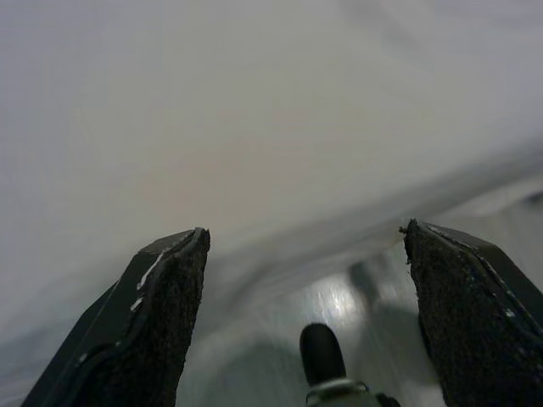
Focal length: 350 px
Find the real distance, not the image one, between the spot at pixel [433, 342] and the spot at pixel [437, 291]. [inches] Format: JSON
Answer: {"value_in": 0.6}
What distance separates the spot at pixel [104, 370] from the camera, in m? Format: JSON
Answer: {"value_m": 0.058}
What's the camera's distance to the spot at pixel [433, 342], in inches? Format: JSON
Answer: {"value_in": 3.5}
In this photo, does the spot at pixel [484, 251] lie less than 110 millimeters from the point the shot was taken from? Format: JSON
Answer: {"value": true}
